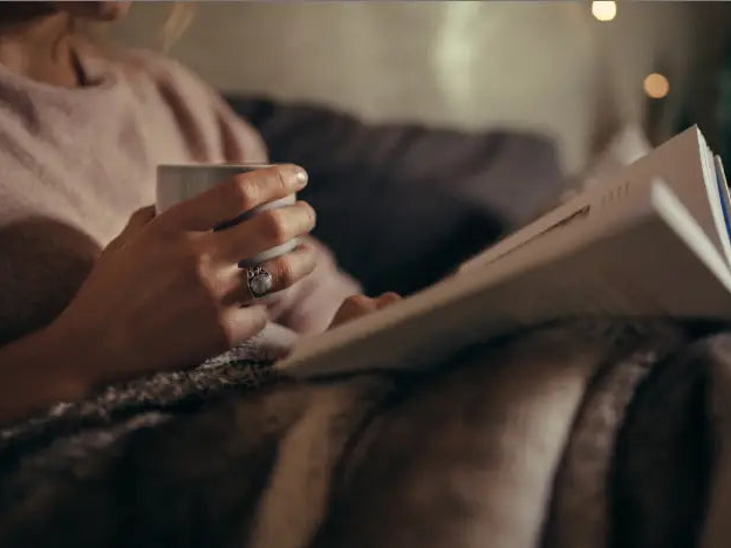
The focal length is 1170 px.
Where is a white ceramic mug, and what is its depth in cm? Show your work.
Location: (206, 179)
Edge pixels: (157, 166), (298, 239)
Size in pixels = √((298 - 157)² + (239 - 166)²) = 159 px
Physical size ≈ 9.5 cm
Depth = focal length × physical size / size in pixels = 1170 × 9.5 / 159 = 69.9 cm
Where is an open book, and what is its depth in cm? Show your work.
Location: (572, 271)
Edge pixels: (277, 365), (730, 214)
Size in pixels = √((730 - 277)² + (365 - 214)²) = 478 px
Physical size ≈ 23.1 cm
Depth = focal length × physical size / size in pixels = 1170 × 23.1 / 478 = 56.5 cm
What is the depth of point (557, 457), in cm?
54.8
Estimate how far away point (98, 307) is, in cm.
69.2
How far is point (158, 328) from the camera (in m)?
0.688
